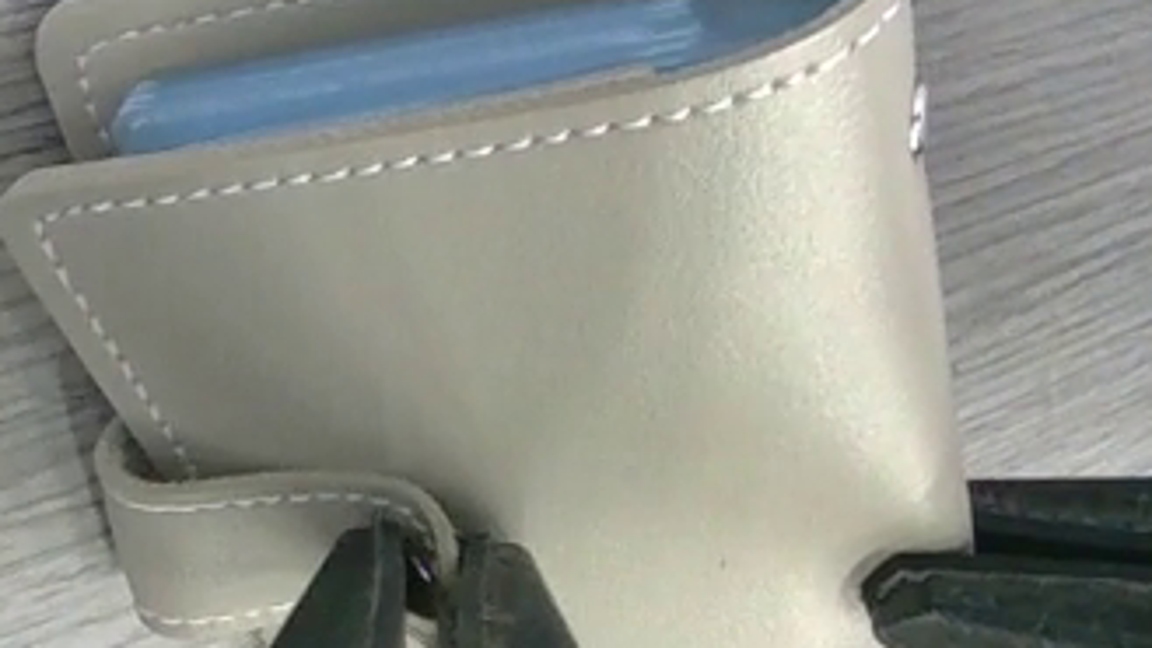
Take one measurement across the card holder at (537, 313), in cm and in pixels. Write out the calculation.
Physical size ≈ 7.6 cm
Opposite edges: (118, 425), (943, 334)
Size in the image = √((943 − 118)² + (425 − 334)²) = 830 px
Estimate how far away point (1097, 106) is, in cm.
21.1
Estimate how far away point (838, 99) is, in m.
0.113
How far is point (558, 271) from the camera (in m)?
0.122
